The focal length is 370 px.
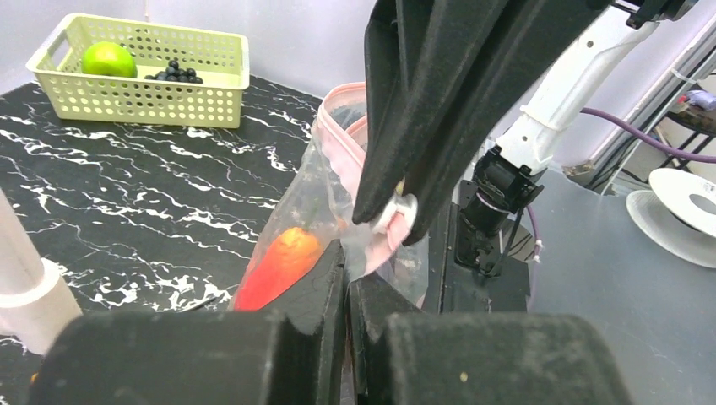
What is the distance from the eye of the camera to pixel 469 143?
0.312 ft

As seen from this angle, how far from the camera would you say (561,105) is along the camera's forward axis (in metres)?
0.419

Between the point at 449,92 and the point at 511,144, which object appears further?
the point at 511,144

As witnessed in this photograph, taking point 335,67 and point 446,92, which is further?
point 335,67

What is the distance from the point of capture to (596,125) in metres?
0.739

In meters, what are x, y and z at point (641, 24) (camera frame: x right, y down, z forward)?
(0.278, -0.174, 0.345)

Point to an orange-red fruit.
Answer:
(282, 262)

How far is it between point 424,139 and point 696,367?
2.136 ft

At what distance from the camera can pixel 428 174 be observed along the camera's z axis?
101 mm

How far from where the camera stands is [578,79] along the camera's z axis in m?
0.397

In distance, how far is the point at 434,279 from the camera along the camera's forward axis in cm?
50.6

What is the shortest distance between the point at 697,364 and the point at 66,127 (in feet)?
3.184

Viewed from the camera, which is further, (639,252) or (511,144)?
(639,252)

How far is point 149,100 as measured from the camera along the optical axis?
560mm

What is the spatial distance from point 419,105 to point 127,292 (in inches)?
16.35

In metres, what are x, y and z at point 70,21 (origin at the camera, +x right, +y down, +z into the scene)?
(-0.470, -0.309, 0.602)

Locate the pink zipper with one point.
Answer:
(336,142)

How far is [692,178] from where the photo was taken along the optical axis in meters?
0.743

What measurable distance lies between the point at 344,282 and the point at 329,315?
25 mm
